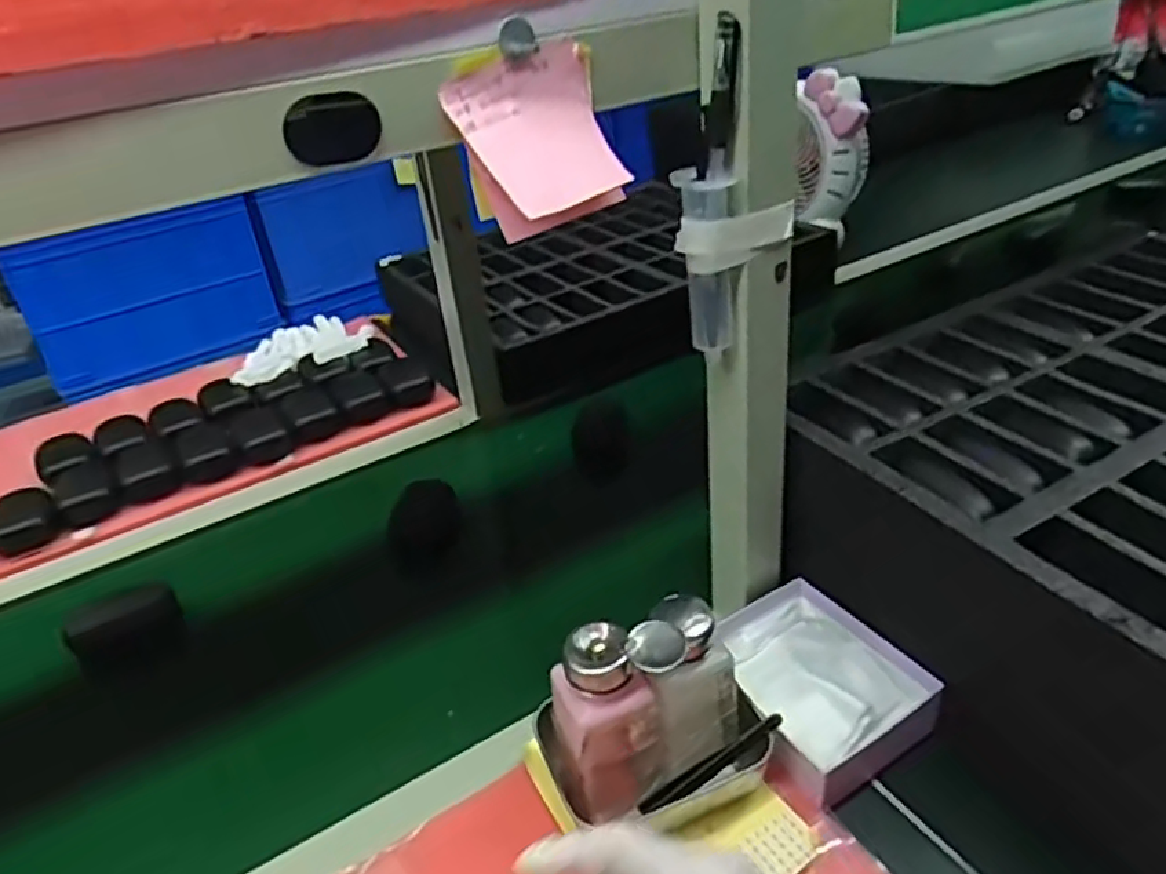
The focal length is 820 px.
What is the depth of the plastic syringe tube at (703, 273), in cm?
48.4
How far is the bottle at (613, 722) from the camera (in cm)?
47.9
